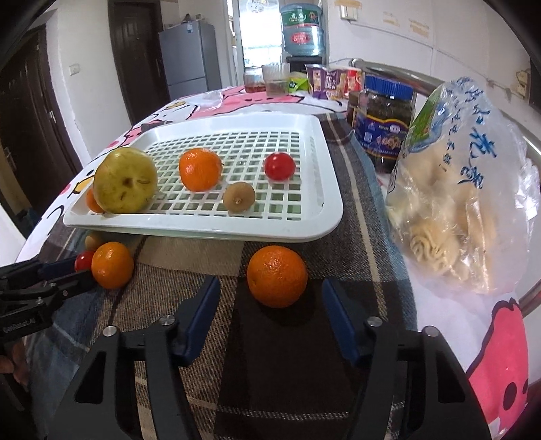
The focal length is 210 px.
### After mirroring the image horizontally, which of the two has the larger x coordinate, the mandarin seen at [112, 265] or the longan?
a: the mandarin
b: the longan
a

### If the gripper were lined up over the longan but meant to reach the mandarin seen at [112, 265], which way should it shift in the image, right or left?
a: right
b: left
b

